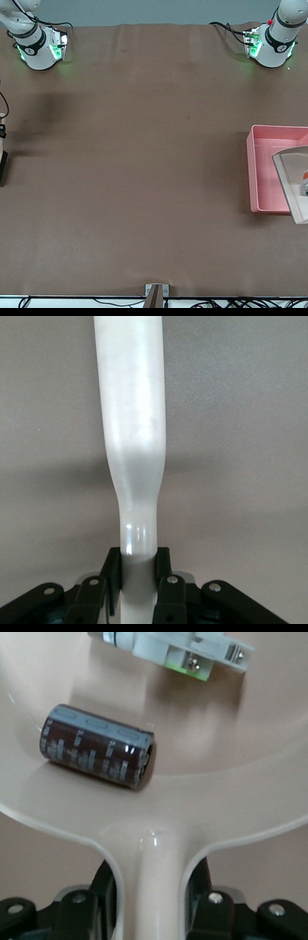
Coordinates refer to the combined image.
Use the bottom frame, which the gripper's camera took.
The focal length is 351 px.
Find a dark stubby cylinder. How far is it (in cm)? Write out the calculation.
Position in the image: (97, 746)
Edge pixels: (87, 774), (105, 719)
Size in the image = √((105 - 87)² + (774 - 719)²) = 58 px
Physical size ≈ 3.2 cm
Distance from the camera = focal length · physical size / size in the image = 351 · 3.2 / 58 = 19.4 cm
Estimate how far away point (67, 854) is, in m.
0.452
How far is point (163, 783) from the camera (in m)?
0.206
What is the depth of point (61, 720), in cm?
19.3
